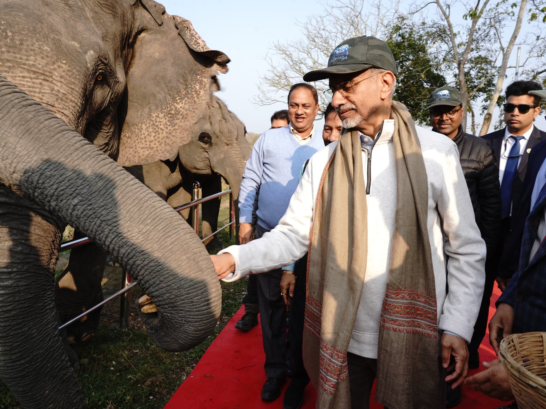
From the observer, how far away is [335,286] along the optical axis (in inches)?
71.4

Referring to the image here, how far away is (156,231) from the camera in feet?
5.84

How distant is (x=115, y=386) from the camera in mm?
3384

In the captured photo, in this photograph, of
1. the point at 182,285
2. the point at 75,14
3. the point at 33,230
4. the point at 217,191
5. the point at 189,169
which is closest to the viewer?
the point at 182,285

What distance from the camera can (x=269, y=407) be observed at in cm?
292

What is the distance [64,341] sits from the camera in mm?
3069

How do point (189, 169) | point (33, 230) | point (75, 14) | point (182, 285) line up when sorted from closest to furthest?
point (182, 285), point (33, 230), point (75, 14), point (189, 169)

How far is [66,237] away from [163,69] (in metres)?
6.79

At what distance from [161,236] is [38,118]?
2.75ft

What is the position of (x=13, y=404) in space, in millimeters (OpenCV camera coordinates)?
(-1930, 1497, 3087)

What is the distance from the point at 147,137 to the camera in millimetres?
3748

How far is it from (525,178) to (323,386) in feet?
7.20

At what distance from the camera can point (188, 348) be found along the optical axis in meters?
1.76

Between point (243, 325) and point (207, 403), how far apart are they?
1213mm

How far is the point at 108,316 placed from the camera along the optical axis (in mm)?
4847

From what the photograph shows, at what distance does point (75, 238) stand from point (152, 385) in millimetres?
1869

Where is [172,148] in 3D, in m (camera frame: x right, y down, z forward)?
(-0.92, -0.51, 3.75)

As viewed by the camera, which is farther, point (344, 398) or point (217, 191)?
point (217, 191)

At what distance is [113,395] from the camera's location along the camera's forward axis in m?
3.20

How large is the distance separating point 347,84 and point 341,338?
44.2 inches

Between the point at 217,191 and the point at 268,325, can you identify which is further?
the point at 217,191

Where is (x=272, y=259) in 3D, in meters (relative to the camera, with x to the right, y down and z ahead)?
(0.00, 0.26, 1.91)

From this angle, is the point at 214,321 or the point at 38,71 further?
the point at 38,71
